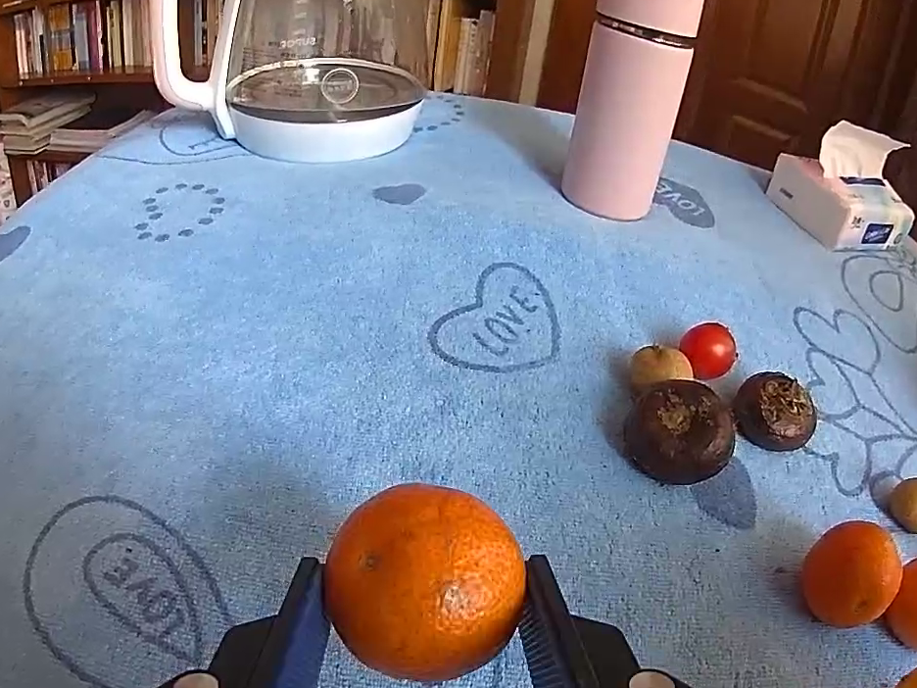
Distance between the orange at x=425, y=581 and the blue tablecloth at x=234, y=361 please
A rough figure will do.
160mm.

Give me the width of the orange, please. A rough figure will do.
37mm.

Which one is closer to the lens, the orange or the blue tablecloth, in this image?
The orange.

